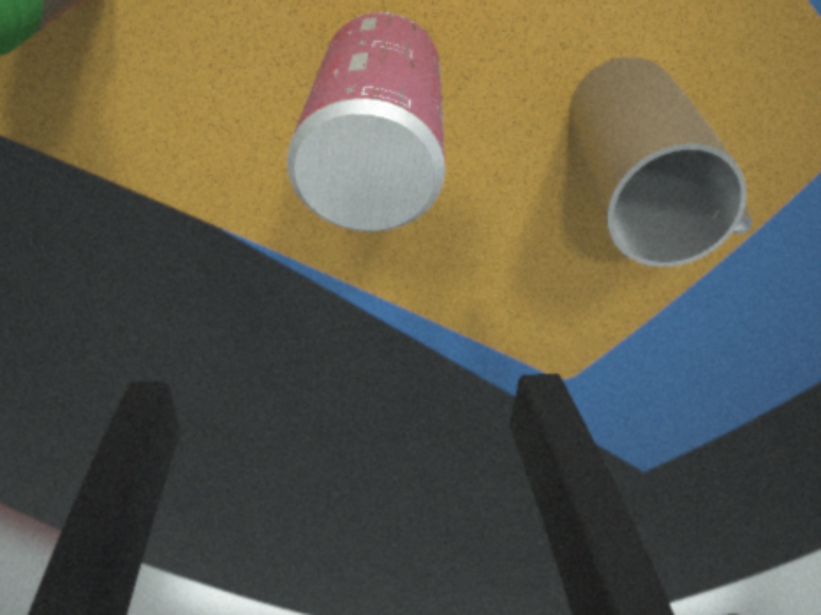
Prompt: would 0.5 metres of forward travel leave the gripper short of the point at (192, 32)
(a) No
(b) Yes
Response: a

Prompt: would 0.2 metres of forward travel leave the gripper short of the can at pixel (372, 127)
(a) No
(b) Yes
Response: a

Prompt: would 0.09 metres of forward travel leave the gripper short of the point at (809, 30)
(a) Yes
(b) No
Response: a

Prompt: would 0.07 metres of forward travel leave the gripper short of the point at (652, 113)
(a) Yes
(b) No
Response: a

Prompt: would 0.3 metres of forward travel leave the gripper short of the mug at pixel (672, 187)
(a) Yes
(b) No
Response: b

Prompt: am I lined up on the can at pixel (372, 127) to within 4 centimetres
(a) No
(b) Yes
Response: a

